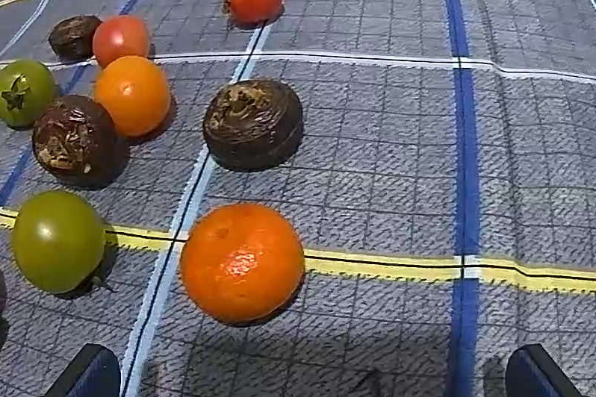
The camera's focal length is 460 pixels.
Keeping the wrinkled dark brown fruit at x=72, y=36 visible while masking the small dark brown fruit at x=255, y=117, from which side of the image should a card slide in: left or right?
right
To line the wrinkled dark brown fruit at x=72, y=36 up horizontally with the smooth orange fruit at x=242, y=266 in the image, which way should it slide, right or left?
right
A laser rangefinder at the camera fires one pulse that strikes both the smooth orange fruit at x=242, y=266 and the wrinkled dark brown fruit at x=72, y=36. Does the reflection off the smooth orange fruit at x=242, y=266 come back earlier?
yes
Would the smooth orange fruit at x=242, y=266 need a longer hook than the wrinkled dark brown fruit at x=72, y=36 to pull it in to the camera?
no
